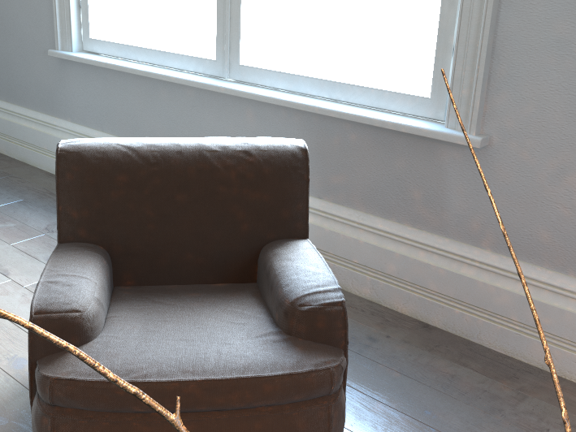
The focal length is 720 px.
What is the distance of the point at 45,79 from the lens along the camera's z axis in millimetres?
4264

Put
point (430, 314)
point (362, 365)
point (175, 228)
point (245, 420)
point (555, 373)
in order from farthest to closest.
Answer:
point (430, 314) > point (362, 365) > point (175, 228) > point (245, 420) > point (555, 373)

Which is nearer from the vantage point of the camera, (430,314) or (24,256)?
(430,314)

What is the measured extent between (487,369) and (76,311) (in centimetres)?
151

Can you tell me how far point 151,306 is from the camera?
206 cm

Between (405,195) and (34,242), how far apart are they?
1783 mm

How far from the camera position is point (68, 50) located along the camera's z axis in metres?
4.01

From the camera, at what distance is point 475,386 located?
2487 millimetres

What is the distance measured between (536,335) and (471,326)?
0.79 feet

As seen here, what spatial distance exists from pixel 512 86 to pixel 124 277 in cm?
143

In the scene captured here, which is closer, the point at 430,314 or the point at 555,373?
the point at 555,373

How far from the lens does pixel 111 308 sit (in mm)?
2037

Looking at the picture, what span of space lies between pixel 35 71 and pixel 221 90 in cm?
167

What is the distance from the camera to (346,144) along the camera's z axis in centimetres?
296

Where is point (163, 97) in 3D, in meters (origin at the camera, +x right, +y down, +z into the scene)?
(-0.63, -0.60, 3.61)

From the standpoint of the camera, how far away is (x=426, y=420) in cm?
230

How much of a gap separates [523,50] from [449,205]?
0.62 m

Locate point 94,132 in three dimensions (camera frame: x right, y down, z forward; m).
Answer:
(-1.11, -0.48, 4.05)

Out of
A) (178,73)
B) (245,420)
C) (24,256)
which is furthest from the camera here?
(178,73)

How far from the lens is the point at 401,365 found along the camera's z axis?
258cm

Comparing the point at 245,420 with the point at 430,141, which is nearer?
the point at 245,420

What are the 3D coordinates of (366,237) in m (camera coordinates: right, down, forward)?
(0.32, 0.09, 2.98)

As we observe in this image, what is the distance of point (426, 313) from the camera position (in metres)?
2.87
